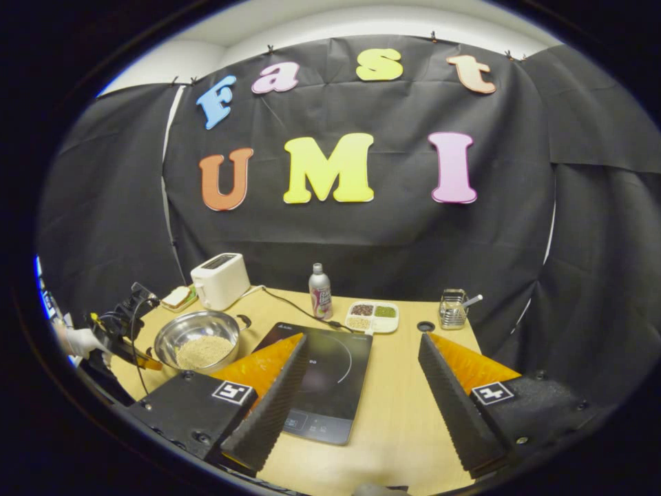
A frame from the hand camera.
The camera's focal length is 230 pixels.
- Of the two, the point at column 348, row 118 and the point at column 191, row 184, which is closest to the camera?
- Should be the point at column 348, row 118.
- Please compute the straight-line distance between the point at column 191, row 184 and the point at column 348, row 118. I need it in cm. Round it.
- Somewhere around 87cm.
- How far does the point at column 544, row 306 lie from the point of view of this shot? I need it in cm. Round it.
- I'd estimate 56cm.
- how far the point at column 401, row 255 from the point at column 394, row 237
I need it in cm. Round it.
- My estimate is 9cm.
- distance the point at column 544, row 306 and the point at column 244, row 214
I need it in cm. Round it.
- roughly 138cm
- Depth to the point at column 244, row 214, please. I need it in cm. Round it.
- Maybe 94cm.
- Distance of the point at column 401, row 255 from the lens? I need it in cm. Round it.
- The depth is 81cm.
